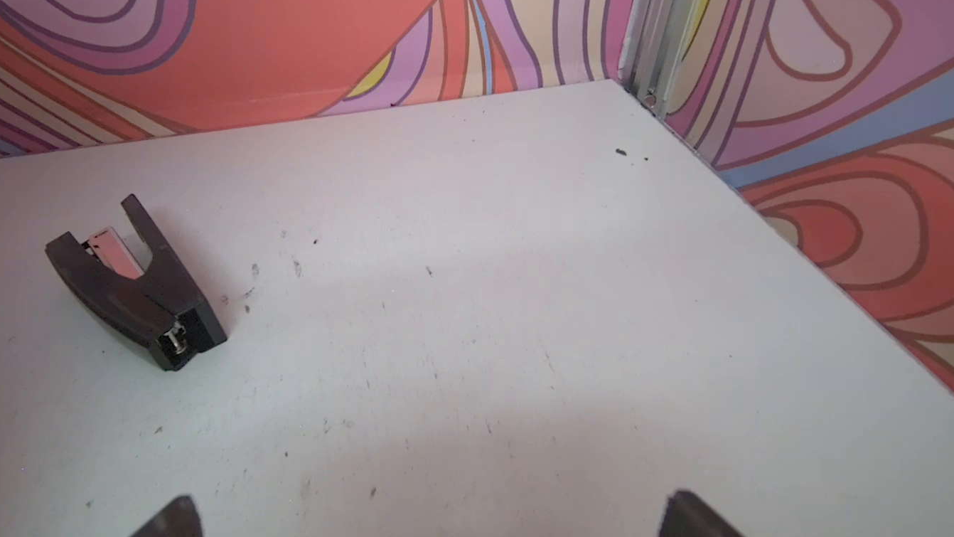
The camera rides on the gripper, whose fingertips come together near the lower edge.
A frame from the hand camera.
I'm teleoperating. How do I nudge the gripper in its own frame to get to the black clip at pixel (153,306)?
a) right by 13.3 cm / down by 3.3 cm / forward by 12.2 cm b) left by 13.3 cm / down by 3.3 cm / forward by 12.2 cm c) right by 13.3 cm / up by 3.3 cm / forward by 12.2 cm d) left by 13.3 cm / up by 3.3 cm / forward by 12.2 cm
b) left by 13.3 cm / down by 3.3 cm / forward by 12.2 cm
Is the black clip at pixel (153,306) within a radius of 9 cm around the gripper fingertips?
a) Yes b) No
b) No
